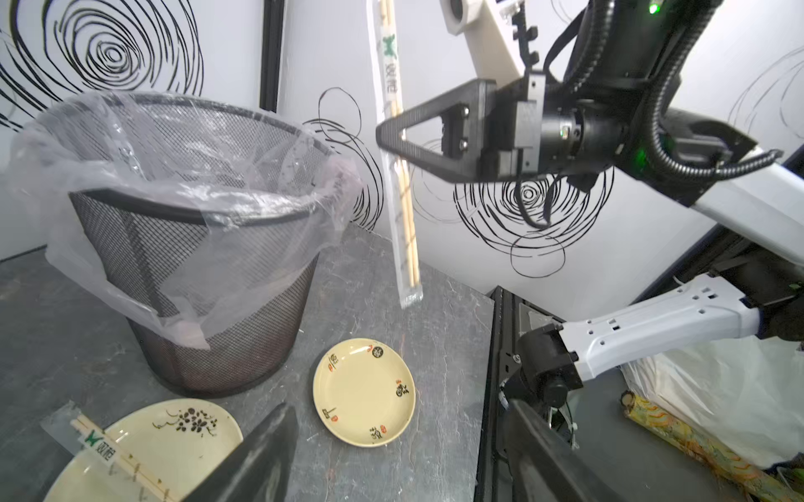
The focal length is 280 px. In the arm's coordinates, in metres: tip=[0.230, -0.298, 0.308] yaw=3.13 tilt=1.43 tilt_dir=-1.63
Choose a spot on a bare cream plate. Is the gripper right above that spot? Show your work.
Bare cream plate: at (365, 391)
Going straight down, the gripper lands: below the picture
Gap right in the picture ≈ 0.051 m
Gap up in the picture ≈ 0.182 m
Picture right, in the arm's axes = (cos(yaw), sin(yaw)) = (cos(3.13), sin(3.13)) = (-1.000, 0.012)
Picture up, in the arm's axes = (-sin(yaw), cos(yaw)) = (-0.012, -1.000)
Move = gap right × picture right + gap up × picture up = 0.051 × (-1.000, 0.012) + 0.182 × (-0.012, -1.000) = (-0.053, -0.181) m
Goal = tip + move = (0.230, -0.298) + (-0.053, -0.181) = (0.177, -0.479) m
Length of the move = √((-0.053)² + (-0.181)²) = 0.189 m
Lined up (within 0.02 m)? 0.189 ≥ 0.02, so no
